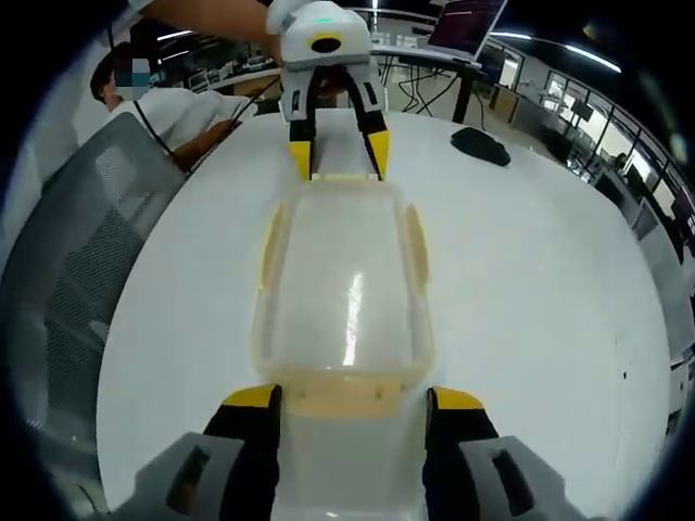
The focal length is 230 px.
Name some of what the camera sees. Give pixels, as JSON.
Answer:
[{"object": "mesh chair", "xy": [76, 271]}]

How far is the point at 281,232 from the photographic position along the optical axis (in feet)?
0.61

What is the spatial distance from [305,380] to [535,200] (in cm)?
35.4

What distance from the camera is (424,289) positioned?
0.517 feet

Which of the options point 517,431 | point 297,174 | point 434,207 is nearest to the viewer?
point 517,431

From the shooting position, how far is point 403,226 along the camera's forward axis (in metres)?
0.19

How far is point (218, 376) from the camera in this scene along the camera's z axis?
0.403 feet

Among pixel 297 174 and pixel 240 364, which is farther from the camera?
pixel 297 174

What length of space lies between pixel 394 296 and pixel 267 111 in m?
0.83

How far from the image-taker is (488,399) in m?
0.12

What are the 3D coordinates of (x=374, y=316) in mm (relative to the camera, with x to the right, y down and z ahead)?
(16, 25, 147)

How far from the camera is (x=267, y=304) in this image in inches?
5.93

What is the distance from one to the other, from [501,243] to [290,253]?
0.632ft

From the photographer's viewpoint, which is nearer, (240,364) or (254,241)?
(240,364)

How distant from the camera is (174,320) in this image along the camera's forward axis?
0.461ft

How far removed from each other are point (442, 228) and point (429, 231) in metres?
0.01

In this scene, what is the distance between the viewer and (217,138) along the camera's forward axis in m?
0.44

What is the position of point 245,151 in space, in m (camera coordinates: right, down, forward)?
(-0.149, -0.183, 0.271)
